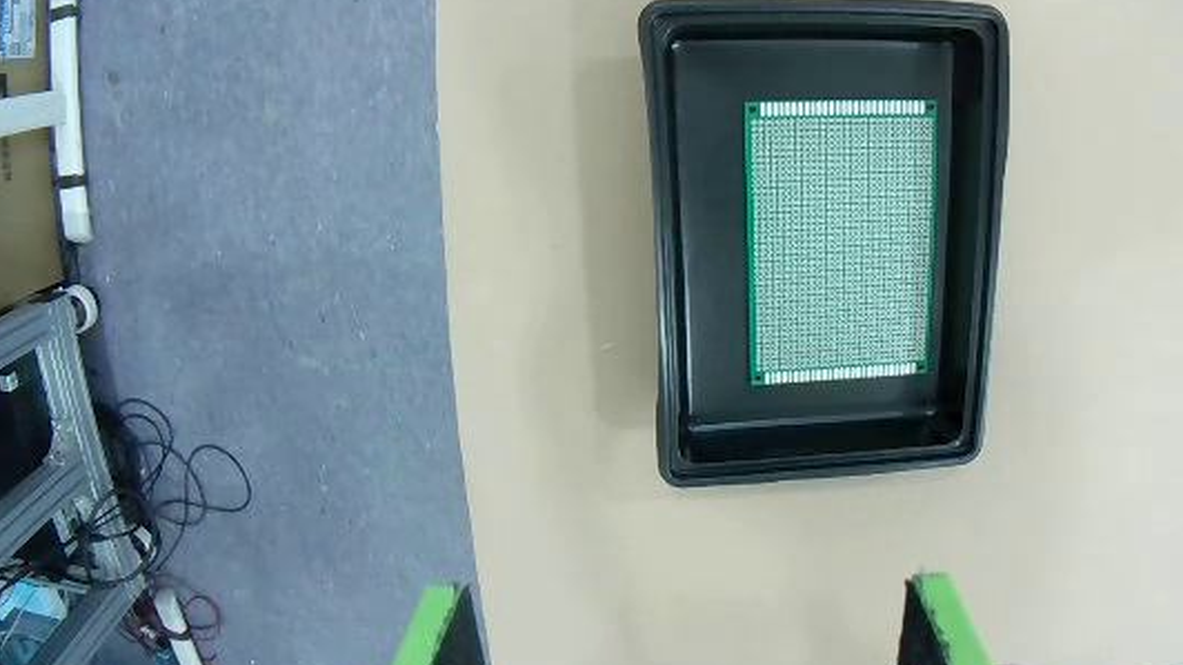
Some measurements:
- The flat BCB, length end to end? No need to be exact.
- It comes to about 0.12 metres.
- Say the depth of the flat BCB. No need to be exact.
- Approximately 0.32 metres.
